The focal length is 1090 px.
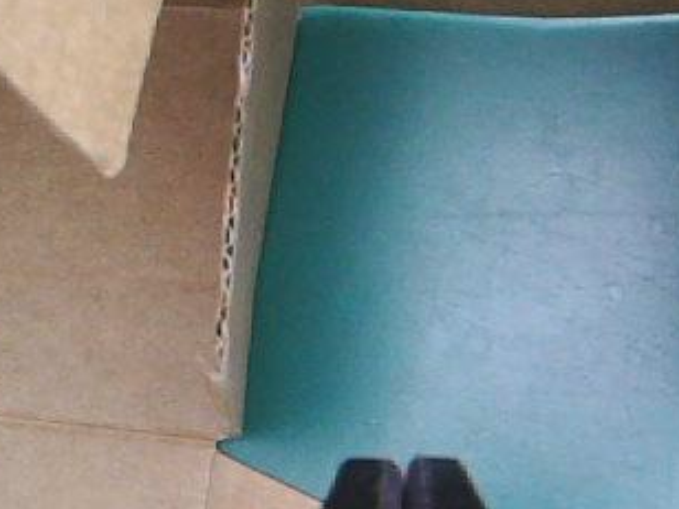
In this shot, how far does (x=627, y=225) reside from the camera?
22.8 centimetres

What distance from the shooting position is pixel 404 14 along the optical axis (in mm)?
250

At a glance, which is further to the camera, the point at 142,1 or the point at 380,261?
the point at 380,261

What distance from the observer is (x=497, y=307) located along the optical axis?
229 millimetres

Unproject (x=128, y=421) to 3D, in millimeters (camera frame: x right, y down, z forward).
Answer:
(-45, 36, 236)

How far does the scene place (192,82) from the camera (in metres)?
0.254

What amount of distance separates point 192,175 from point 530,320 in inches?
3.24

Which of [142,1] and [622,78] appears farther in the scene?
[622,78]

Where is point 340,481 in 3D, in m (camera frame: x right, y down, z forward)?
(0.000, 0.023, 0.111)

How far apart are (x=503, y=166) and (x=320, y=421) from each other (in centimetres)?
6.8

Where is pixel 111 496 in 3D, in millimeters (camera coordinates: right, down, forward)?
(-48, 51, 233)

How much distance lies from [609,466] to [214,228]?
0.324 ft

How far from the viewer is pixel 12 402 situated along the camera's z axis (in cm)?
24.1

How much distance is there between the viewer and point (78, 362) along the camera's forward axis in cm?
24.1

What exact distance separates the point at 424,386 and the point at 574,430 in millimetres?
32

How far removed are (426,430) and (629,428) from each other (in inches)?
1.61

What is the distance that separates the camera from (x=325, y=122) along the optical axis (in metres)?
0.246

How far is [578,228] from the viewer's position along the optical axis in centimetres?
22.9

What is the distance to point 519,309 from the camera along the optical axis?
22.8cm
